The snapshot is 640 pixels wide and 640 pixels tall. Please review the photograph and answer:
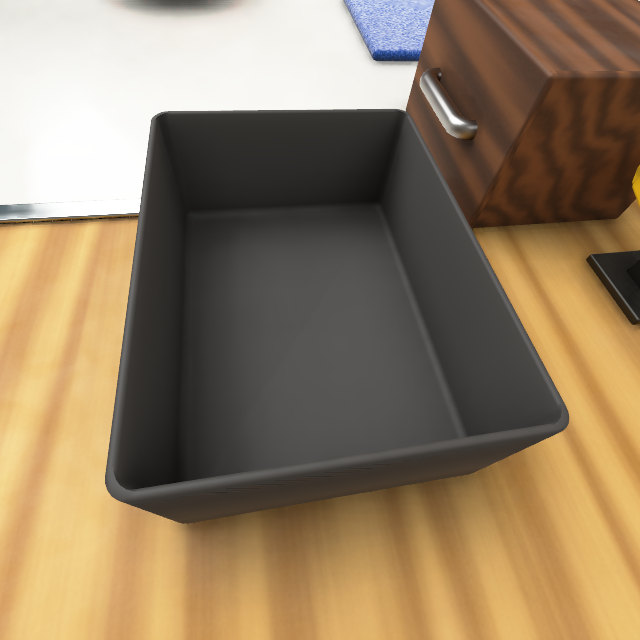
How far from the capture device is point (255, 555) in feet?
0.636

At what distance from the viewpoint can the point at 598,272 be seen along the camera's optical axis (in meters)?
0.319

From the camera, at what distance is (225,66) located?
469mm

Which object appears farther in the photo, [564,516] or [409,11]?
[409,11]

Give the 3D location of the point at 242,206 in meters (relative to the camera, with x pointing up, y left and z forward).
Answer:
(0.098, 0.067, 0.321)

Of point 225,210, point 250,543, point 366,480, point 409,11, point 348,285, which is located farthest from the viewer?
point 409,11

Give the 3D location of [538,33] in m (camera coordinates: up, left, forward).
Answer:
(0.204, -0.156, 0.266)

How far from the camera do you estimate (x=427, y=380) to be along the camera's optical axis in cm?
25.2

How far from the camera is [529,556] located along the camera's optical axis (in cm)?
20.3

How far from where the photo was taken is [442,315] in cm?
24.7

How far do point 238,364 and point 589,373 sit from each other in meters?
0.249

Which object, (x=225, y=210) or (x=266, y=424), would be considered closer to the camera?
(x=266, y=424)

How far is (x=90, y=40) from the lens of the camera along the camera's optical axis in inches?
18.83

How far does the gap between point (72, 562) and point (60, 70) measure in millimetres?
512

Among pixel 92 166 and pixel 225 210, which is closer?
pixel 225 210

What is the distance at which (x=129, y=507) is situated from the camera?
0.660 feet

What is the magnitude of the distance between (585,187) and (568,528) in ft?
0.885

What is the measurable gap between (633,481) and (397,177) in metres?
0.259

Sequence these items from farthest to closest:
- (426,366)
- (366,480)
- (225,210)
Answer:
1. (225,210)
2. (426,366)
3. (366,480)

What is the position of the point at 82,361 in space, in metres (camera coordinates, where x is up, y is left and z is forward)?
(-0.027, 0.155, 0.244)

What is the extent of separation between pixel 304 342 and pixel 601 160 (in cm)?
27.7

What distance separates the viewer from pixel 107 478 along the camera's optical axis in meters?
0.127

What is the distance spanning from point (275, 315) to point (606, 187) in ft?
1.007
